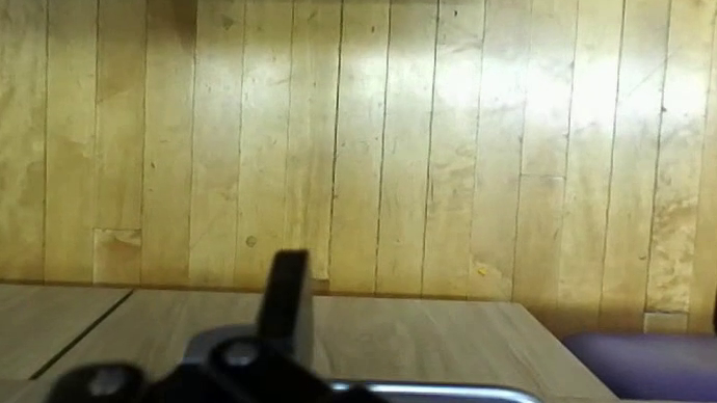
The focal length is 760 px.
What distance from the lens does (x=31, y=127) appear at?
915 mm

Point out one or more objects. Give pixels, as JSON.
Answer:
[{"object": "silver bar handle", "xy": [469, 393]}]

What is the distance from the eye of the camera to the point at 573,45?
932 mm

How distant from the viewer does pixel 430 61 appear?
3.042 ft

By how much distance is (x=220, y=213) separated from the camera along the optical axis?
93.5 cm

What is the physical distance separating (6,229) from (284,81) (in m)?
0.38

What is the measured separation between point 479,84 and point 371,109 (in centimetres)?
13.7

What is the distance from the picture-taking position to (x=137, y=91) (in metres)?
0.92

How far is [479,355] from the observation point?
664 millimetres

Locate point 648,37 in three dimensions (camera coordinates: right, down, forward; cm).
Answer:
(36.1, -20.4, 93.4)

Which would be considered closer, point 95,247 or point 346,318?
point 346,318

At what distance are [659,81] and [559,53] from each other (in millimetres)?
132

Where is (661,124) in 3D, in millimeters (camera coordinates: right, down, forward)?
(381, -98, 945)

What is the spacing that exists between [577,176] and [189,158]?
48.1cm

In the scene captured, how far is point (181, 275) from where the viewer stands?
940 millimetres

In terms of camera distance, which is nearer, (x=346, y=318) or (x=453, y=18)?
(x=346, y=318)

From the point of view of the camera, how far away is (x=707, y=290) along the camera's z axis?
38.25 inches
